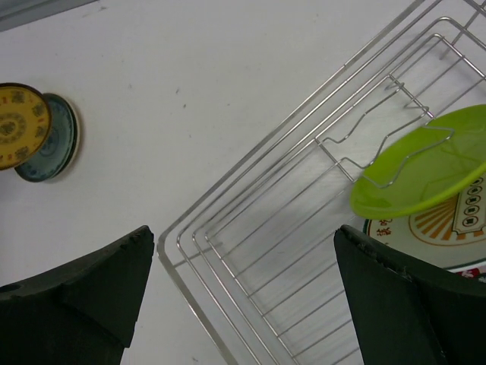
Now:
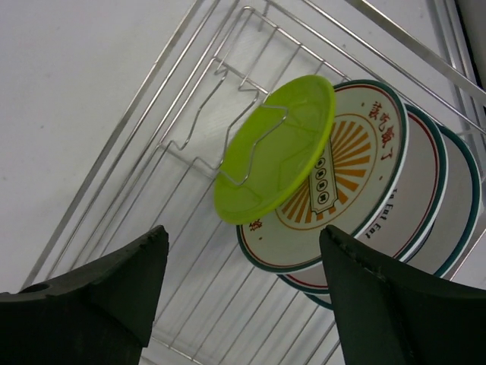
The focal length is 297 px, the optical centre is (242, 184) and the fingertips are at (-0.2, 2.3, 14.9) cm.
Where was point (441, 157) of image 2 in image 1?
out of view
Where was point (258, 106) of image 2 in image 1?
[420, 126]
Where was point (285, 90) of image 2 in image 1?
[454, 114]
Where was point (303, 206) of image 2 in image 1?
[443, 225]
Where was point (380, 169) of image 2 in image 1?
out of view
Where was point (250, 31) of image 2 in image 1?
[431, 58]
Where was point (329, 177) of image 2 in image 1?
[482, 204]
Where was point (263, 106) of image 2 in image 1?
[424, 127]
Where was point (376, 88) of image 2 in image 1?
out of view
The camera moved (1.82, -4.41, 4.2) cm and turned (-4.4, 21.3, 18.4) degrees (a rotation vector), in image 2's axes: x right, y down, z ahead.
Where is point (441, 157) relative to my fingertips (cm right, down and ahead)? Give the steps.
Same point in image 1: out of view, so can't triangulate
Depth ≈ 19.5 cm
Right of the camera ≈ 13.4 cm
Down from the camera ≈ -1.8 cm
Offset = (right, down, depth) − fingertips = (13.4, -1.8, 19.5) − (-0.2, 2.3, 14.9) = (13.6, -4.1, 4.6) cm
Between the fingers? no
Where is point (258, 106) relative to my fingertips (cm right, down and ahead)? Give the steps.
Same point in image 1: (420, 126)
Lens distortion: small
Corrected for the turn = (420, 126) rotated by (4.4, -21.3, -18.4) degrees = (269, 79)
Shift in y = 79 − 106 = -27 px
Pixels from centre = 79 − 184 = -105 px
Depth = (focal length × move down − pixels from centre × move ahead) / shift = (297 × (-4.41) − (-105) × 4.2) / (-27) = (-1309.77 − (-441)) / (-27) = -868.77 / (-27) = 32.2 cm
Right of the camera = (x − centre x) × depth / focal length = (258 − 242) × 32.2 / 297 = 1.7 cm
Down from the camera = (y − centre y) × depth / focal length = (106 − 184) × 32.2 / 297 = -8.5 cm
Offset = (right, down, depth) − fingertips = (1.7, -8.5, 32.2) − (-0.2, 2.3, 14.9) = (1.9, -10.8, 17.3) cm
Between the fingers? no
